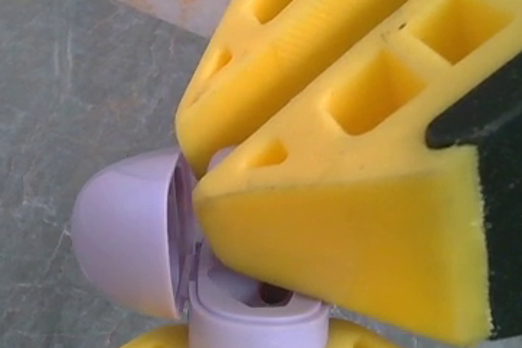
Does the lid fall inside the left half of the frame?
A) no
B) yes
B)
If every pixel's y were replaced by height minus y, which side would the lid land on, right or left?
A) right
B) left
B)
